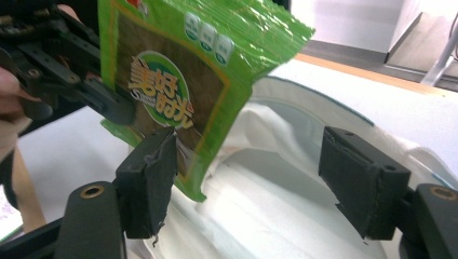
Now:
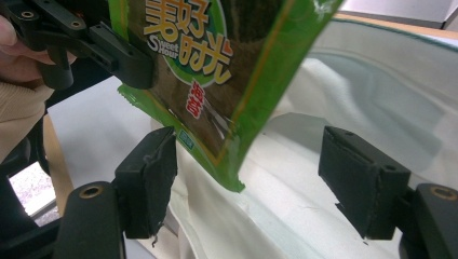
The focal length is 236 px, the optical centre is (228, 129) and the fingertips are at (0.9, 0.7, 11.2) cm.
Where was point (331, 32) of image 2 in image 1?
[276, 87]
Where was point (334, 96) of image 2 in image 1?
[281, 137]
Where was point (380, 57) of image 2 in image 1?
[312, 110]
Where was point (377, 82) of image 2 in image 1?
[313, 127]
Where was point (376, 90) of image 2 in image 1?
[312, 133]
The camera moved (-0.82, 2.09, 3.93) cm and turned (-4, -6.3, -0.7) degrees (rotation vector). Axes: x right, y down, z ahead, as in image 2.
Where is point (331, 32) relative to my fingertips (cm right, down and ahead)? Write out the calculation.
Same point in image 1: (276, 87)
Lens distortion: small
Without the rotation = (276, 87) rotated by (4, 6.3, 0.7) degrees = (305, 69)
Parallax in y = 69 − 32 = 37 px
Pixels from centre = 69 − 129 = -60 px
Depth = (focal length × move down − pixels from centre × move ahead) / parallax = (236 × 2.09 − (-60) × 3.93) / 37 = (493.24 − (-235.8)) / 37 = 729.04 / 37 = 19.7 cm
Right of the camera = (x − centre x) × depth / focal length = (331 − 228) × 19.7 / 236 = 8.6 cm
Down from the camera = (y − centre y) × depth / focal length = (32 − 129) × 19.7 / 236 = -8.1 cm
From the fingertips = (right, down, depth) − fingertips = (8.6, -8.1, 19.7) − (0.9, 0.7, 11.2) = (7.7, -8.8, 8.5) cm
If I closed now, would that point be between the fingertips? no
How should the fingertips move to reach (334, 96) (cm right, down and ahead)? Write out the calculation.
Same point in image 1: (281, 137)
Lens distortion: small
Without the rotation = (281, 137) rotated by (4, 6.3, 0.7) degrees = (309, 121)
Parallax in x = 309 − 334 = -25 px
Pixels from centre = 309 − 228 = 81 px
Depth = (focal length × move right − pixels from centre × move ahead) / parallax = (236 × (-0.82) − 81 × 3.93) / (-25) = (-193.52 − 318.33) / (-25) = -511.85 / (-25) = 20.5 cm
Right of the camera = (x − centre x) × depth / focal length = (334 − 228) × 20.5 / 236 = 9.2 cm
Down from the camera = (y − centre y) × depth / focal length = (96 − 129) × 20.5 / 236 = -2.9 cm
From the fingertips = (right, down, depth) − fingertips = (9.2, -2.9, 20.5) − (0.9, 0.7, 11.2) = (8.3, -3.6, 9.3) cm
If I closed now, would that point be between the fingertips? no
